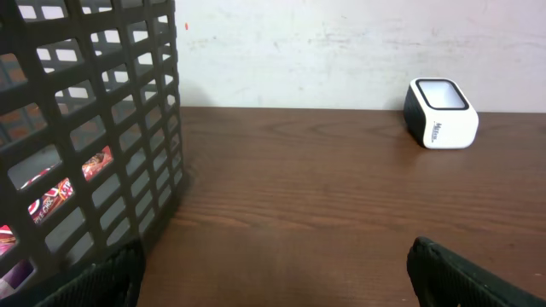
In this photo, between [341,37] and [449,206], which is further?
[341,37]

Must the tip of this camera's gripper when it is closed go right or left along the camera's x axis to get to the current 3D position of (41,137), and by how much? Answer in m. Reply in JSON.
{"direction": "left", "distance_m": 0.119}

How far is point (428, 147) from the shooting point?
0.467 m

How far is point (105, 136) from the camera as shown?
0.188 meters

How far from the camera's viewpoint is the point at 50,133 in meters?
0.146

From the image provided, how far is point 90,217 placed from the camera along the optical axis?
0.185m

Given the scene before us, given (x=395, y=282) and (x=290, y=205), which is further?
(x=290, y=205)

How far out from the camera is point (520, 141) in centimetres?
49.1

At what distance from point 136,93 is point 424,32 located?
536 millimetres

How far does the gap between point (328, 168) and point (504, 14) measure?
45.1cm

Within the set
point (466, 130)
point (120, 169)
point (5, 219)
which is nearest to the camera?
point (5, 219)

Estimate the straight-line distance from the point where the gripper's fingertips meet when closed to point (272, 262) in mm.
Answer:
202

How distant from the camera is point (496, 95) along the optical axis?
58.9 cm

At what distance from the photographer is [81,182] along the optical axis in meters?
0.172

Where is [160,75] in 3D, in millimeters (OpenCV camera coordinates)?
(-103, -71, 248)

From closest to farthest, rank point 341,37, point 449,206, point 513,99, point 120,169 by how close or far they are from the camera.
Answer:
point 120,169 → point 449,206 → point 341,37 → point 513,99

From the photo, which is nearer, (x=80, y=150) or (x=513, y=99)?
(x=80, y=150)

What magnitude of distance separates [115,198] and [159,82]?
0.107 meters

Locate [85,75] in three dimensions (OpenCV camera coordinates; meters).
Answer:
(-0.112, -0.047, 0.162)

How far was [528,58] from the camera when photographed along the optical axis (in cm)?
54.7

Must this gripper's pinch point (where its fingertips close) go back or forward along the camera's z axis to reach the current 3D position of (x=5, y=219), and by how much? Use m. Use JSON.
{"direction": "forward", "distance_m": 0.034}

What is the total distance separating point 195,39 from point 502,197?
22.52 inches

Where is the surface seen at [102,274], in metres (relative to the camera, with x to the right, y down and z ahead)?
(-0.049, 0.034, 0.077)

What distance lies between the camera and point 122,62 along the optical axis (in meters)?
0.191

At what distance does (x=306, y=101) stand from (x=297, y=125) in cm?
9.5

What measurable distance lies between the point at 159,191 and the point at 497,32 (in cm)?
65.4

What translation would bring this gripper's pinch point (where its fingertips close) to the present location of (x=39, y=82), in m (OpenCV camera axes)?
(-0.115, -0.069, 0.039)
